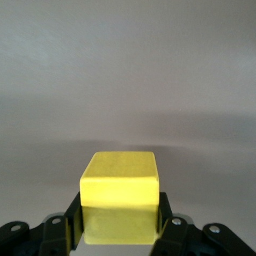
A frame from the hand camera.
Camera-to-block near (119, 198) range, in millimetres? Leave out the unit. 130
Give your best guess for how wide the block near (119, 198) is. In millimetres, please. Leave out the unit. 49
